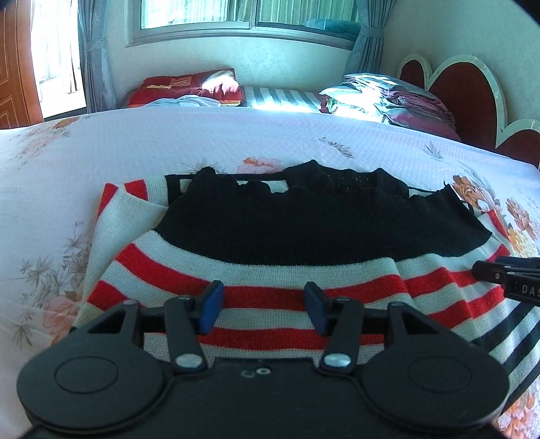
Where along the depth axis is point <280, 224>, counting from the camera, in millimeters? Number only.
201
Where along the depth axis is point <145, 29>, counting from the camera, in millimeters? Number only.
1178
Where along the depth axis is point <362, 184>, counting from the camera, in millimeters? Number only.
275
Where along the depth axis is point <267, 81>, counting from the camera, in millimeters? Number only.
1534
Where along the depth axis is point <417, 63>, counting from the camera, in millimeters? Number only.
1212
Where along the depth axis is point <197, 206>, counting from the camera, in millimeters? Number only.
202
